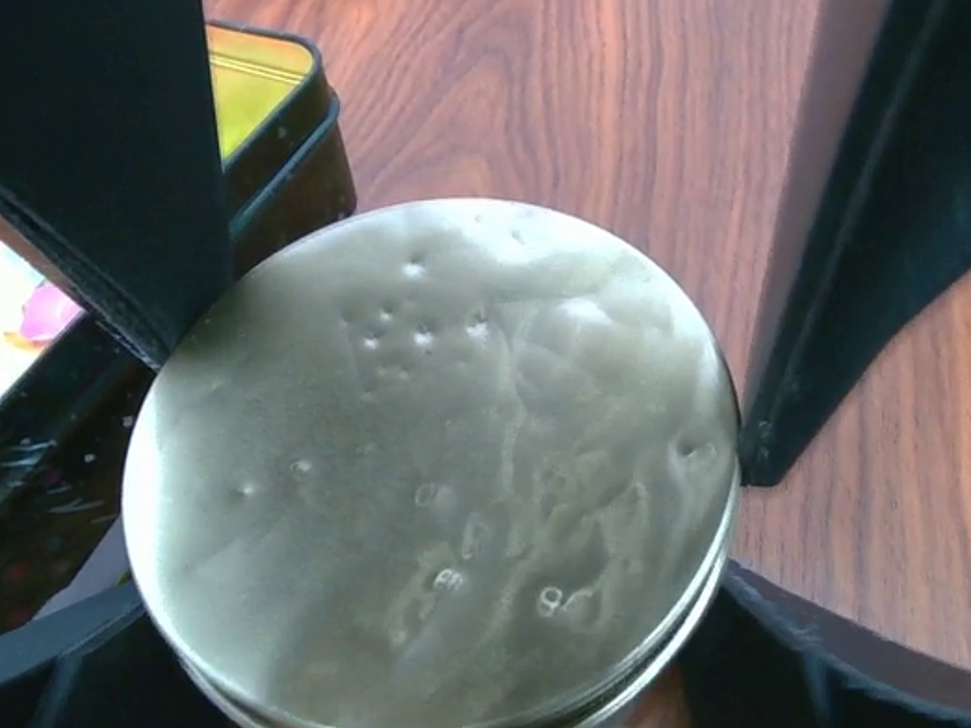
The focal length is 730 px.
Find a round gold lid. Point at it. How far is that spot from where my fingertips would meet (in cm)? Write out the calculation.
Where the fingertips would meet: at (463, 549), depth ~ 14.8 cm
Round gold lid: at (431, 470), depth ~ 9.1 cm
Forward = object depth - fingertip depth = 9.1 - 14.8 = -5.7 cm
Right of the fingertips ~ -0.1 cm
Down from the fingertips ~ -1.9 cm
Distance = sqrt(forward**2 + right**2 + down**2) = sqrt((-5.7)**2 + (-0.1)**2 + (-1.9)**2) = 6.0 cm
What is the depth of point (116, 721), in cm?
9.1
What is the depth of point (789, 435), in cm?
8.2
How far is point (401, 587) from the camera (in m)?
0.08
